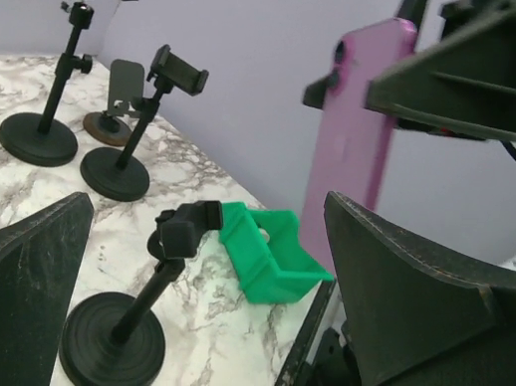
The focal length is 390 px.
(1) Is the phone near (354, 136) inside 9 inches of the manipulator's finger tips?
(1) Yes (2) No
Solution: (1) Yes
(2) Is the stand near (113, 340) inside 7 inches of the manipulator's finger tips?
(1) Yes (2) No
Solution: (2) No
